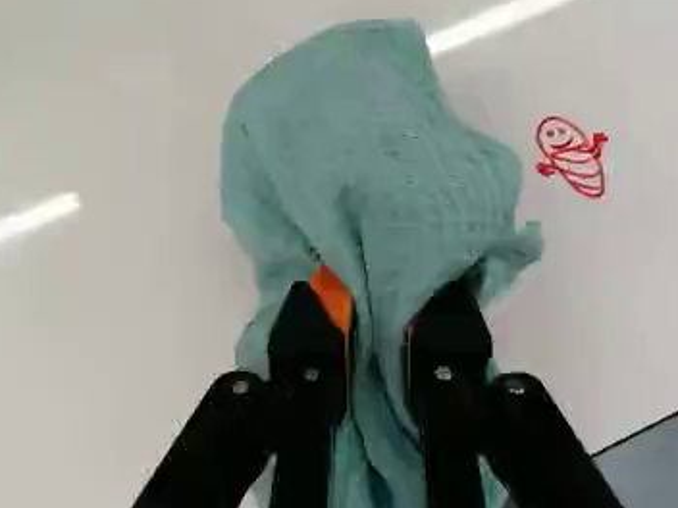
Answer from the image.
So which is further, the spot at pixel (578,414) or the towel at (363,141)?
Farther: the spot at pixel (578,414)

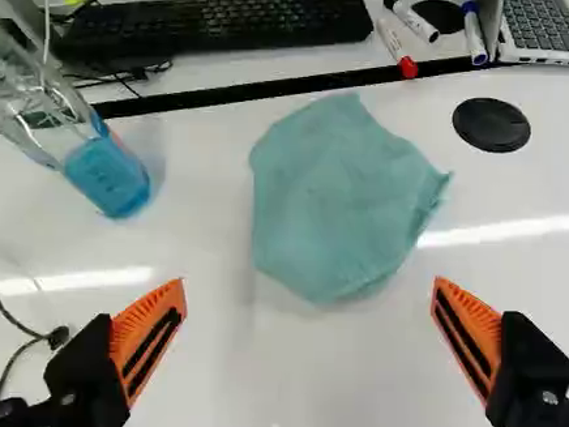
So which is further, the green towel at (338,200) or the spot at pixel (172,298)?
Farther: the green towel at (338,200)

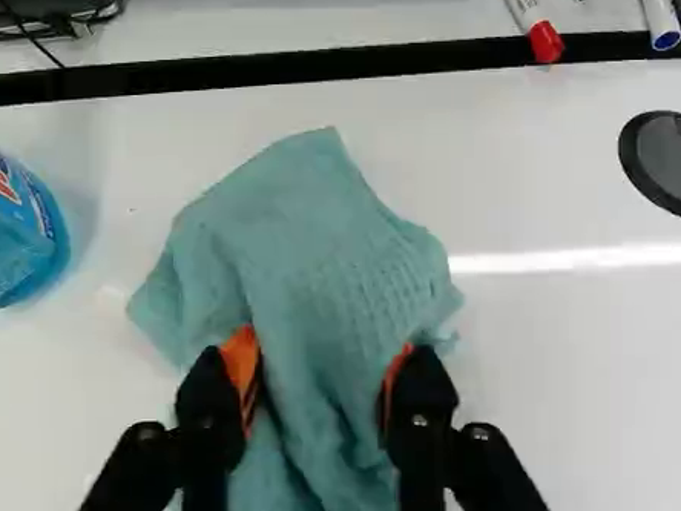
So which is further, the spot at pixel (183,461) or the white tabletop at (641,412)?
Farther: the white tabletop at (641,412)

